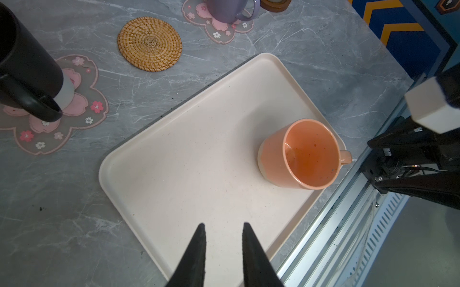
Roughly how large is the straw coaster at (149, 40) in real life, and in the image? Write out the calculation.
True span: about 10.8 cm
Opposite edges: (124, 26), (176, 61)
Apparent span = sqrt((176 - 124)^2 + (61 - 26)^2) = 63 px
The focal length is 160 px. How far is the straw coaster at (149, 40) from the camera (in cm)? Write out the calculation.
Depth = focal length * true span / apparent span = 160 * 10.8 / 63 = 27.4 cm
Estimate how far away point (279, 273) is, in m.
0.264
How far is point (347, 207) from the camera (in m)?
0.320
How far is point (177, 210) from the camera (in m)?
0.245
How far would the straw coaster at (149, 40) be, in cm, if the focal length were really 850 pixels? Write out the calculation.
Depth = focal length * true span / apparent span = 850 * 10.8 / 63 = 145.7 cm
